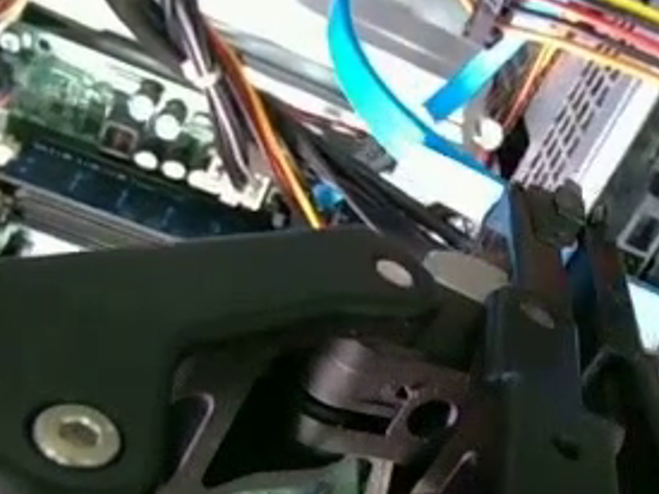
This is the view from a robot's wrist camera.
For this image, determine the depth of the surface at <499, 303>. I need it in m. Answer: ~0.119 meters.
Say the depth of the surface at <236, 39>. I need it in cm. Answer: ~33.2 centimeters.
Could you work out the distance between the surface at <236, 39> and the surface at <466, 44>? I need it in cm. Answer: ~7.7 centimeters.
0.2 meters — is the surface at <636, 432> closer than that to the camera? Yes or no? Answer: Yes.
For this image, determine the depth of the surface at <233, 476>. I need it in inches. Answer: ~4.1 inches.
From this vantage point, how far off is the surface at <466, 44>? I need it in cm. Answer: ~31.9 centimeters.
